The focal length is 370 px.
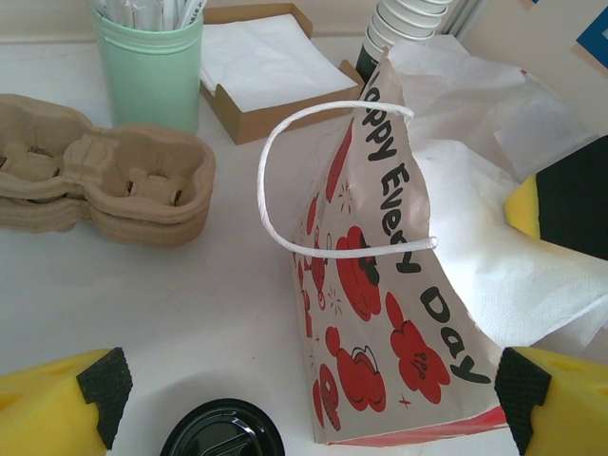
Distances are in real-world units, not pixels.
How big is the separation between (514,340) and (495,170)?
0.370ft

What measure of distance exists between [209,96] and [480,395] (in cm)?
47.8

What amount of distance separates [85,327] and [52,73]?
34.8 cm

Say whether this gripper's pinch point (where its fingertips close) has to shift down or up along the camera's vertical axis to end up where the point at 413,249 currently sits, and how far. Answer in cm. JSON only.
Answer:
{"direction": "up", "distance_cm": 2.6}

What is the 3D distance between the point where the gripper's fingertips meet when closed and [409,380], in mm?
117

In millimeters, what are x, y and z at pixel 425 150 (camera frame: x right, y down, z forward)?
(73, -46, 225)

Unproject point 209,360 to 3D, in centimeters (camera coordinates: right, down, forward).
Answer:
(-8.9, 12.5, 35.1)

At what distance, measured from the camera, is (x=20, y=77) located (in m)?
0.464

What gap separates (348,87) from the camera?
53.9 cm

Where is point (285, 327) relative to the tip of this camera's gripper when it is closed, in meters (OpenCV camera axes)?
(-0.021, 0.068, 0.292)

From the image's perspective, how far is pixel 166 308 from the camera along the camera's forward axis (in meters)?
0.365

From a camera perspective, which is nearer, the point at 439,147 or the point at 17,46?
the point at 439,147

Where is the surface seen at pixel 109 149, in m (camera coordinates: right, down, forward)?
(-0.176, -0.070, 0.335)

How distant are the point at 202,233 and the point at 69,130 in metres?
0.160

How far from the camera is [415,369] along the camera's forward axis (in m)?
0.182

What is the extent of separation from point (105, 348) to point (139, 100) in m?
0.254

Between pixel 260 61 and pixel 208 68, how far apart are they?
8.1cm

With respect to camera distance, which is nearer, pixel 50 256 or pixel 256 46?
pixel 50 256

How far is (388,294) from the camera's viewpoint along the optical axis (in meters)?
0.194

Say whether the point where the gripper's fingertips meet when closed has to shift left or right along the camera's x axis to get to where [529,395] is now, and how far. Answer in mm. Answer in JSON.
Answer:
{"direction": "right", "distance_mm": 47}

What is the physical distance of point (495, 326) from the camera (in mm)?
187

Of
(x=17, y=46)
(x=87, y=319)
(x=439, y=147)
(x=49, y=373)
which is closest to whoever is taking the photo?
(x=49, y=373)

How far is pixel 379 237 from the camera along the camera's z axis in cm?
19.1

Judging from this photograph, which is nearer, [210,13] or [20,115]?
[20,115]

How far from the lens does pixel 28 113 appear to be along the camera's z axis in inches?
13.12

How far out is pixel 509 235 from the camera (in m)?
0.211

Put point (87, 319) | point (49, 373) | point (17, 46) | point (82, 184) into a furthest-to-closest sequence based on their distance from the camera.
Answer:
point (17, 46)
point (87, 319)
point (82, 184)
point (49, 373)
